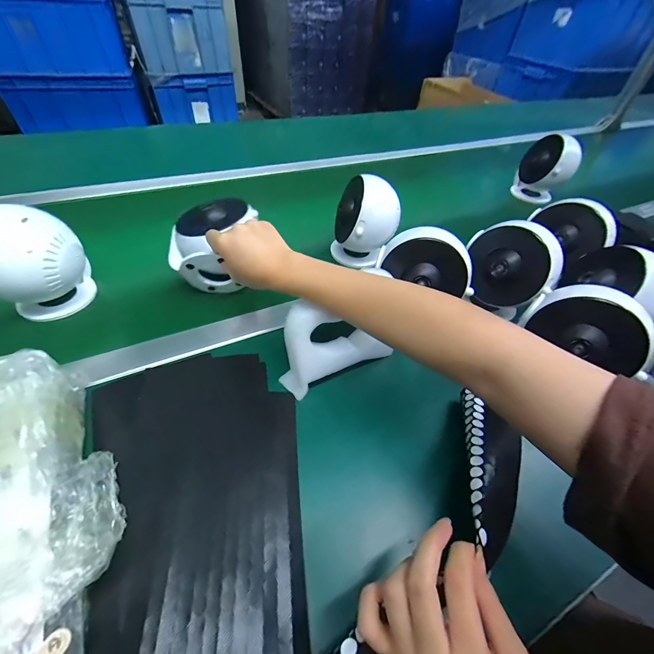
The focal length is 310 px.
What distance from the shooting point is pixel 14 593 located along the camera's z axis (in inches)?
6.88

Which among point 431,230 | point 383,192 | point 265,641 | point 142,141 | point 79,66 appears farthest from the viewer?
point 79,66

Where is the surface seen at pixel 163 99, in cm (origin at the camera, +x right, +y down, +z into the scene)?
(-81.5, -113.0, 153.5)

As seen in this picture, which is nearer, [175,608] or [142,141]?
[175,608]

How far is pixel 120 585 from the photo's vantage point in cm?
21.8

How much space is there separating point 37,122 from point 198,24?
82.3cm

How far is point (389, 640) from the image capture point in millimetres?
169

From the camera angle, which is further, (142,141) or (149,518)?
(142,141)

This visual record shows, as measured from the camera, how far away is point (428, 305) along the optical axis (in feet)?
0.768

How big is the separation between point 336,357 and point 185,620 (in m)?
0.233

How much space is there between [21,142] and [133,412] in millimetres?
996

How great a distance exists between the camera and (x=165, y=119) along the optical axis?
5.218 feet

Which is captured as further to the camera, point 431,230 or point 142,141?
point 142,141

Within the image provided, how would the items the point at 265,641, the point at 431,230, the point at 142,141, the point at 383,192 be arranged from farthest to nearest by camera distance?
the point at 142,141
the point at 383,192
the point at 431,230
the point at 265,641

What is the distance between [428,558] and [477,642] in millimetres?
38

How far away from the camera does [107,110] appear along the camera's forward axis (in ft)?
4.660

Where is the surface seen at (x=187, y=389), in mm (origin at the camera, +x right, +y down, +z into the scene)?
(-148, 67, 329)

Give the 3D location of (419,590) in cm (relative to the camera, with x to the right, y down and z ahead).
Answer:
(4.9, 14.0, 16.4)

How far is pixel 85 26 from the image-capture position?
1278 millimetres

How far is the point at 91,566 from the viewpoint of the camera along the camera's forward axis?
0.187 metres

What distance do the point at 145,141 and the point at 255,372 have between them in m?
0.950

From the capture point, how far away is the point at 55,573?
182mm

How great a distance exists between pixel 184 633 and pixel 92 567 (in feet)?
0.246
